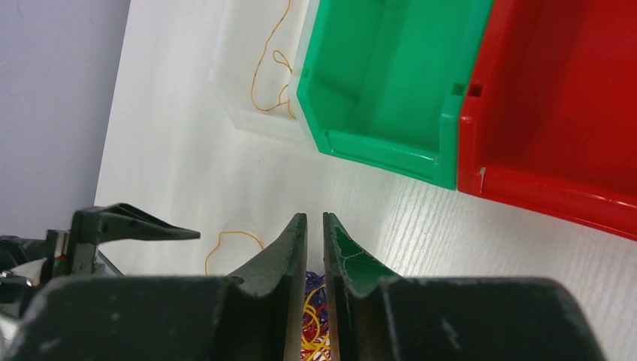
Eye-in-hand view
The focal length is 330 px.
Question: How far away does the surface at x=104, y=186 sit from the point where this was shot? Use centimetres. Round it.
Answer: I'd estimate 62 centimetres.

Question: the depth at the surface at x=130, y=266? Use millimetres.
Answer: 551 millimetres or so.

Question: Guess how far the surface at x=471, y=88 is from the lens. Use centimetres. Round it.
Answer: I'd estimate 17 centimetres.

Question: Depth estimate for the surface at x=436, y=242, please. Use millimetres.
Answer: It's about 257 millimetres away.

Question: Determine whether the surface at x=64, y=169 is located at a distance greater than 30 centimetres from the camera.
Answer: yes

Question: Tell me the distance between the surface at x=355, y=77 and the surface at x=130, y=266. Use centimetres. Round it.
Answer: Approximately 50 centimetres.

